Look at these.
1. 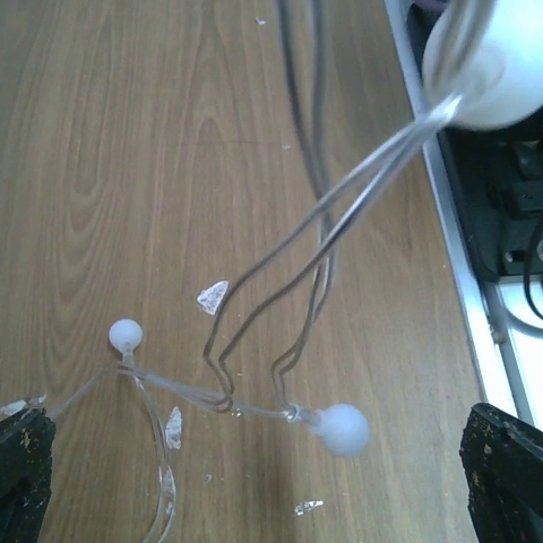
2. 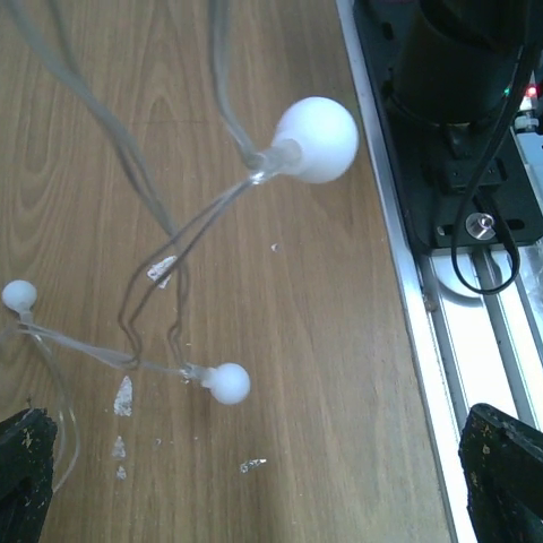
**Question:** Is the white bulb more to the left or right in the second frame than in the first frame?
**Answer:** Left

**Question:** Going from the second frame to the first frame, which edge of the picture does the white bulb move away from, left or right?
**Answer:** Left

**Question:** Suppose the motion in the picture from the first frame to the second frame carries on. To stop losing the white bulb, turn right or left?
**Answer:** Left

